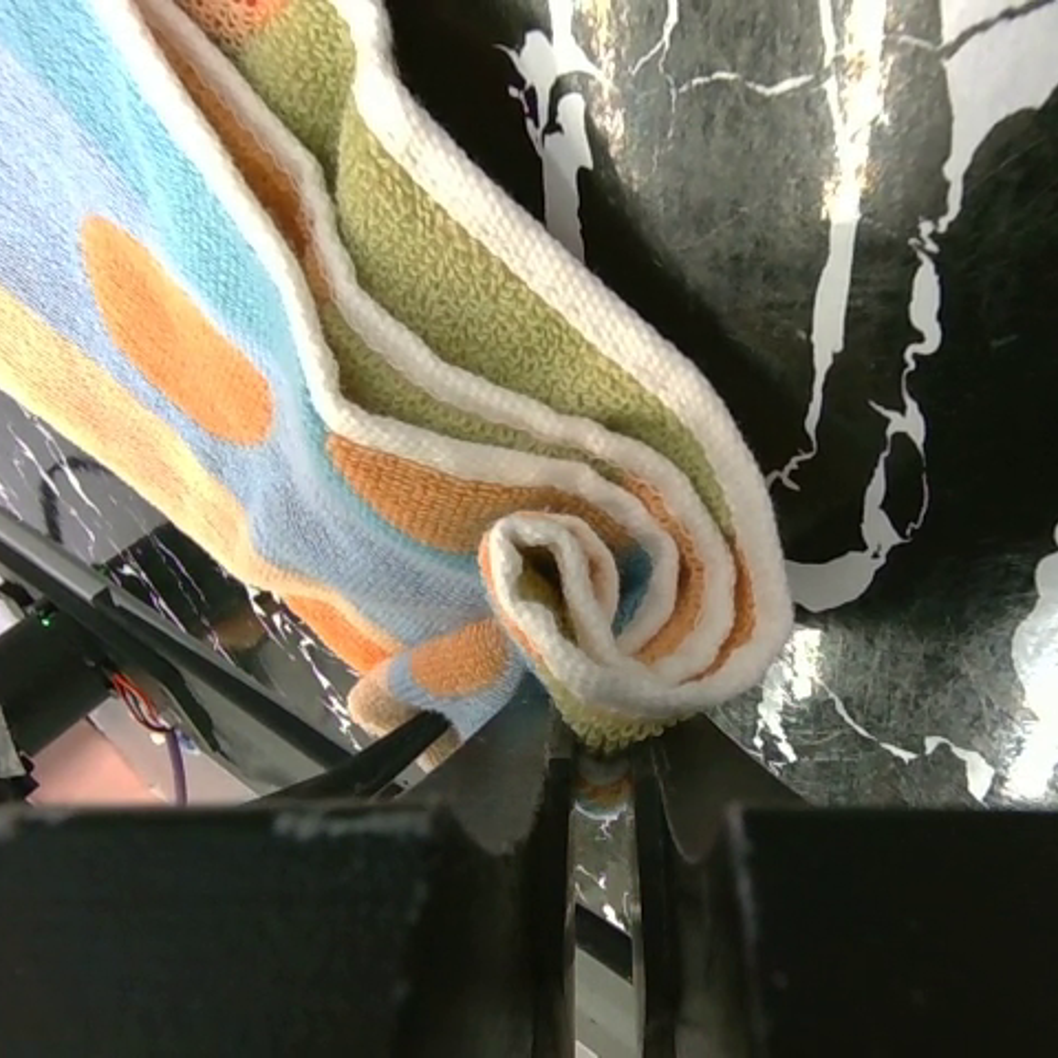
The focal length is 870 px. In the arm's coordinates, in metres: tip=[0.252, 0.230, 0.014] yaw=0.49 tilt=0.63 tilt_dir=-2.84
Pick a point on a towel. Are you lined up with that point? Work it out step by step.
Towel: at (192, 225)
Spot straight below the gripper: (629, 624)
Error right in the image ≈ -0.061 m
Error up in the image ≈ 0.066 m
Image right, in the arm's axes = (cos(yaw), sin(yaw)) = (cos(0.49), sin(0.49)) = (0.882, 0.471)
Image up, in the arm's axes = (-sin(yaw), cos(yaw)) = (-0.471, 0.882)
Move = error right × image right + error up × image up = -0.061 × (0.882, 0.471) + 0.066 × (-0.471, 0.882) = (-0.085, 0.029) m
Goal = tip + move = (0.252, 0.230) + (-0.085, 0.029) = (0.167, 0.259) m
Length of the move = √((-0.085)² + 0.029²) = 0.090 m
Lined up (within 0.02 m)? 0.090 ≥ 0.02, so no
